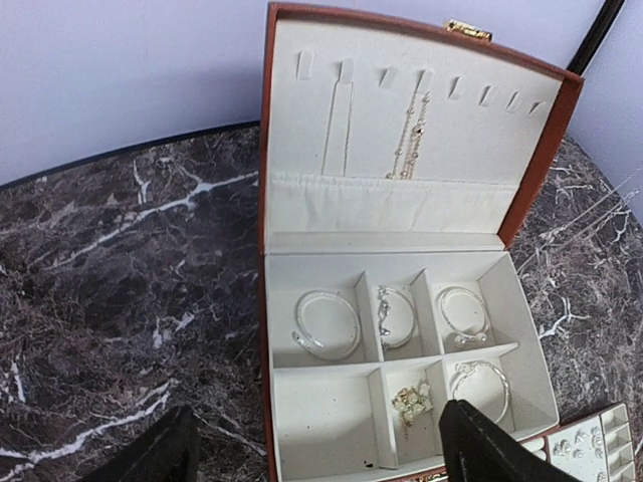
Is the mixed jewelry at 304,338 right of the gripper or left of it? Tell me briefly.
Left, no doubt.

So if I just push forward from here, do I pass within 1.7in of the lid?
no

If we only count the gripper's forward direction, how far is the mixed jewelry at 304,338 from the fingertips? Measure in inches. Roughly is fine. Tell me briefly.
Still 6in.

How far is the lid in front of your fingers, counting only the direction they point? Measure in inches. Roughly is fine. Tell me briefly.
Close to 7in.

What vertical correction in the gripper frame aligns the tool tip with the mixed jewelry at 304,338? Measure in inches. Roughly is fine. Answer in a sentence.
You'd move 4in down.

